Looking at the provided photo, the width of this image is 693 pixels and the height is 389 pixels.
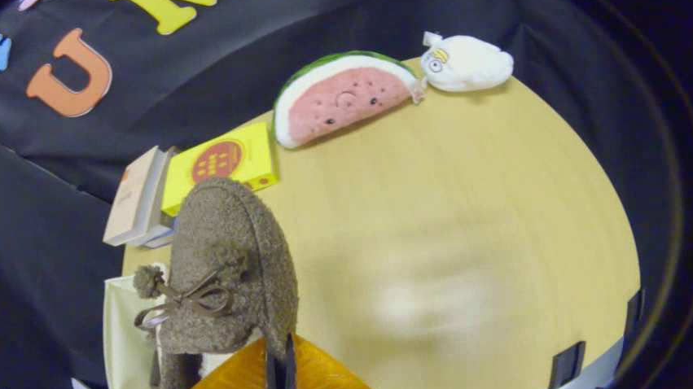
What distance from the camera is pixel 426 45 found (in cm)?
46.6

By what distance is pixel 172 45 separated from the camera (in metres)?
0.466

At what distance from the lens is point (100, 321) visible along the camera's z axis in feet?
1.903

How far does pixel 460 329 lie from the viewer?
0.263 m

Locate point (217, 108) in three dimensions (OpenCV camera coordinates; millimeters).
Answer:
(-366, -307, 675)

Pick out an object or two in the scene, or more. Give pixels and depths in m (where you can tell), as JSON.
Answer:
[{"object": "yellow flat box", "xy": [224, 160], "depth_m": 0.498}, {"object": "black clamp", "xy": [567, 364]}, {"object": "watermelon plush", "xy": [346, 96], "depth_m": 0.424}, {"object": "brown fuzzy shoe", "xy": [232, 265]}, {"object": "cream storage box", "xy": [125, 339], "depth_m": 0.247}, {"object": "wooden table", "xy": [455, 210], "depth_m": 0.363}]

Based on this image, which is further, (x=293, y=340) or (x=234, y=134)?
(x=234, y=134)

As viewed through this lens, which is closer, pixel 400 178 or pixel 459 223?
pixel 459 223

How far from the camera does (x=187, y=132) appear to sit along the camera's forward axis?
70.3 cm

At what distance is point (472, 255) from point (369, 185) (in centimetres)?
20.5

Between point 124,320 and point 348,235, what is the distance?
1.386ft

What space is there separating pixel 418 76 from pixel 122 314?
81.2 cm

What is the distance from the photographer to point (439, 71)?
432 millimetres

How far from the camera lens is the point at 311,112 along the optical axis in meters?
0.437

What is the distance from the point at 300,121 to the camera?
1.473 ft

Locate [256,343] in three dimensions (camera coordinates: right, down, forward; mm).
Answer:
(-42, 86, 106)

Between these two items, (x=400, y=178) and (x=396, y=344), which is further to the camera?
(x=400, y=178)

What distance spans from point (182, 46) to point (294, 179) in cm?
53.0
